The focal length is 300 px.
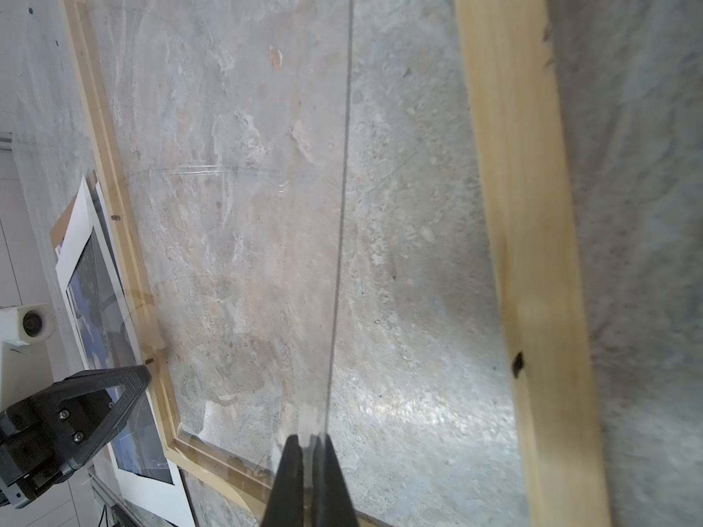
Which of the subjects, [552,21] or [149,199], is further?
[149,199]

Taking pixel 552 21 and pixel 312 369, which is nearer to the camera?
pixel 552 21

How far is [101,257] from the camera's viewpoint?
0.334 m

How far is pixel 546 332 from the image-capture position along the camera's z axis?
9.7 centimetres

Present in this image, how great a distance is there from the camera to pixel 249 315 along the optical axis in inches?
7.38

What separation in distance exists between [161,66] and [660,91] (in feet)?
0.861

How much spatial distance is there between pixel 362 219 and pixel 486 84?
0.200ft

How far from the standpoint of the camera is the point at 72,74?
1.005 feet

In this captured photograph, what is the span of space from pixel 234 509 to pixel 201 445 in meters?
0.060

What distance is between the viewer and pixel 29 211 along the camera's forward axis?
0.567 meters

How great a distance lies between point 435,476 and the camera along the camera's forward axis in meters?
0.132

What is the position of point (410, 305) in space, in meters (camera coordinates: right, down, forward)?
(0.024, 0.017, 0.129)

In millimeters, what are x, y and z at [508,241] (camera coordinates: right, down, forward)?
(48, -6, 100)

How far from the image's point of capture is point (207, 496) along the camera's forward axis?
0.263 metres

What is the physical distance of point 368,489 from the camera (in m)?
0.154

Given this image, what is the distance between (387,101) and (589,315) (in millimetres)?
98

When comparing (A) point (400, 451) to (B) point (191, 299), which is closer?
(A) point (400, 451)

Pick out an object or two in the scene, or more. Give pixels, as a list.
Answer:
- clear sheet [338, 229]
